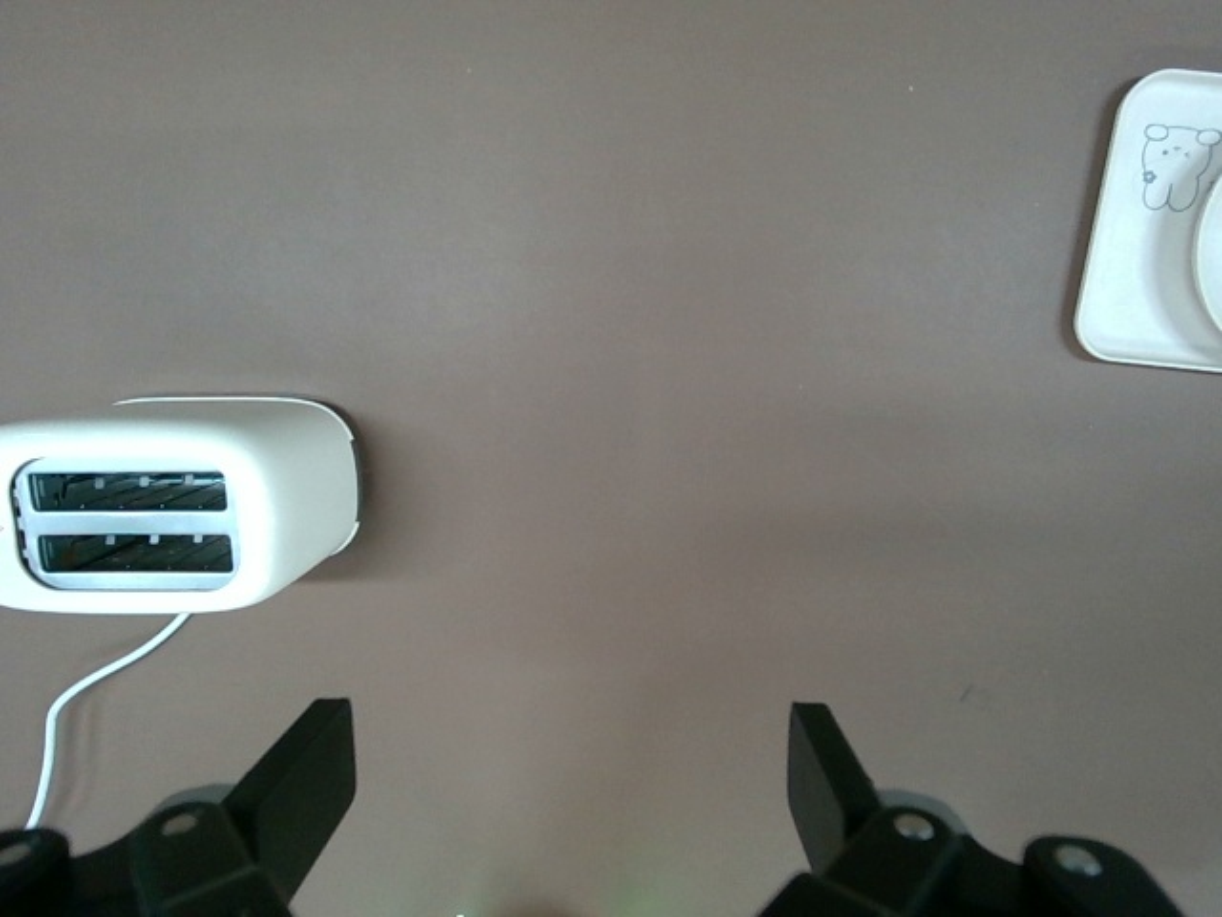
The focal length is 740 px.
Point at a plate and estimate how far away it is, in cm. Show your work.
Pixel: (1152, 276)
Edge pixels: (1148, 77), (1148, 363)
Apparent span = 363 − 77 = 286 px
Actual span ≈ 22.0 cm
Depth = focal length × actual span / apparent span = 740 × 22.0 / 286 = 56.9 cm
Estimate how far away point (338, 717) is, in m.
0.14
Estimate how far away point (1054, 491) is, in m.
0.63
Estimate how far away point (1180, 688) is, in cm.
66.1
